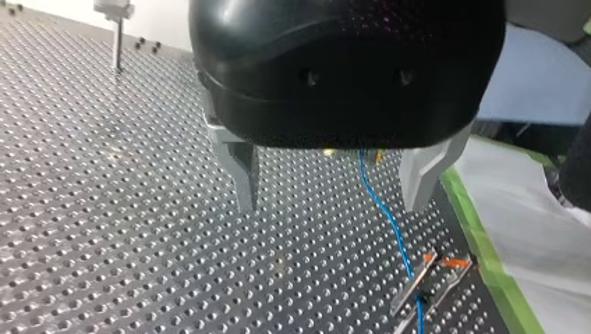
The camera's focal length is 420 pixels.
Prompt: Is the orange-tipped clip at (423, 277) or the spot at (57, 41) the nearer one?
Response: The orange-tipped clip at (423, 277).

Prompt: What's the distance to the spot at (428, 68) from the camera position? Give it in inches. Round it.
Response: 3 inches.

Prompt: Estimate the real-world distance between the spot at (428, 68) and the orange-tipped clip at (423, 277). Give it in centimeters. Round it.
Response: 21 centimeters.

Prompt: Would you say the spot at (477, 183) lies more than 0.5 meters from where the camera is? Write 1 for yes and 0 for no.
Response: 1

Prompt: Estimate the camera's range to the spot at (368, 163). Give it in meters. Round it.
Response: 0.67 meters.

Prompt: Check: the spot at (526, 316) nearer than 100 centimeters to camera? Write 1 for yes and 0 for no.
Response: 1

